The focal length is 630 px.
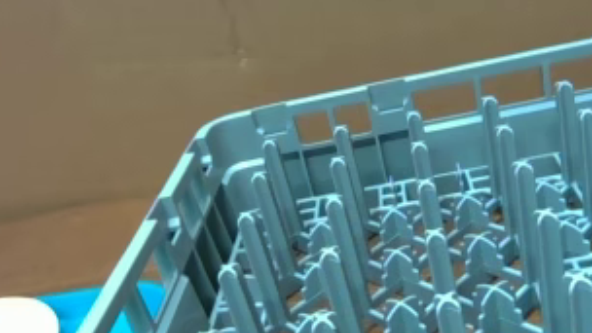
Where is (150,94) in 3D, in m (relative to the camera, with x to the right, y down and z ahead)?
(-0.142, -0.071, 0.635)

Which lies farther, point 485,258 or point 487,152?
point 487,152

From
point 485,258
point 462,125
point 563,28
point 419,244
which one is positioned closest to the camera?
point 485,258

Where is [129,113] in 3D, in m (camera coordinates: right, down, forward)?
(-0.166, -0.053, 0.649)

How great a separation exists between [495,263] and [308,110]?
0.625ft

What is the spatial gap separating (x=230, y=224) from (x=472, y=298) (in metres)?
0.196

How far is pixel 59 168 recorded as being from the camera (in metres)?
0.689

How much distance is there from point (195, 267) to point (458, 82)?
0.792 feet

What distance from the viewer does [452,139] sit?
0.482 m

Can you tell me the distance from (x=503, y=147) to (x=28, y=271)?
43.9cm

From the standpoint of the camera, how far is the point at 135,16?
60.3cm

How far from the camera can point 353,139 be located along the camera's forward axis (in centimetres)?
50.5

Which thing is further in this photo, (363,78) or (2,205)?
(2,205)

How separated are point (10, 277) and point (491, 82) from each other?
1.529 feet

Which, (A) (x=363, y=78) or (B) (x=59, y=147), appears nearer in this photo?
(A) (x=363, y=78)

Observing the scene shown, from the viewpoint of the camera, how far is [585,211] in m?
0.421

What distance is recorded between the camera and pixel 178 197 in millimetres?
414

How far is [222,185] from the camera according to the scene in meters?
0.495

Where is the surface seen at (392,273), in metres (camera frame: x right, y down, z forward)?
(0.062, 0.069, 0.401)

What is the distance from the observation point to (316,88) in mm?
607

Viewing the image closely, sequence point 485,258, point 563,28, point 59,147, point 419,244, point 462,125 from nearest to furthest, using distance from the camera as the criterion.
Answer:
point 485,258
point 419,244
point 462,125
point 563,28
point 59,147

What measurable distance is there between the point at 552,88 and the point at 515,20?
0.297 feet

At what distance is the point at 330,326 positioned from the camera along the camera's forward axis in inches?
10.64
